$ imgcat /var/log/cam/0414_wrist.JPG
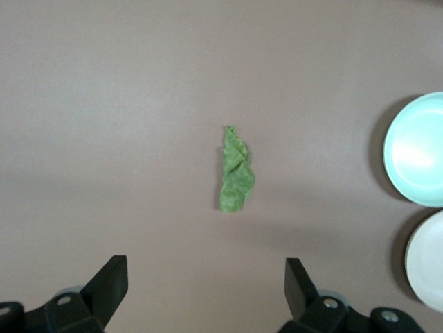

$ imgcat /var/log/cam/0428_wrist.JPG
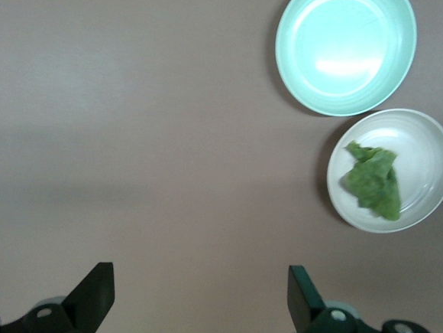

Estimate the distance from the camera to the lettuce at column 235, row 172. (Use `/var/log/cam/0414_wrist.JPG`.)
47.3 cm

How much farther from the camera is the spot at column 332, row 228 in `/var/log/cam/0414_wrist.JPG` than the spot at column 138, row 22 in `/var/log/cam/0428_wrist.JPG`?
6.7 cm

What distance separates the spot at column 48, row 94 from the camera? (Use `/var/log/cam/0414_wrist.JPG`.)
46.5 cm

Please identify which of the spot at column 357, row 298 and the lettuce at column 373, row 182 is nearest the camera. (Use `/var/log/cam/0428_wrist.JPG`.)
the lettuce at column 373, row 182

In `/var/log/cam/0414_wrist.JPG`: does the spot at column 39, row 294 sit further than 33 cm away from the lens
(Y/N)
Y

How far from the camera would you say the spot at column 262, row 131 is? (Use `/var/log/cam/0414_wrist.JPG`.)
48.1 cm

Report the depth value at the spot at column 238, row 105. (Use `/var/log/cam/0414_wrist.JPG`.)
47.6 cm

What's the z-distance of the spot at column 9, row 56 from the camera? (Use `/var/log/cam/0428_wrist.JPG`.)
44.1 cm

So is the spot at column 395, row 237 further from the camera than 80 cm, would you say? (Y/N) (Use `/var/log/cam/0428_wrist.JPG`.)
N

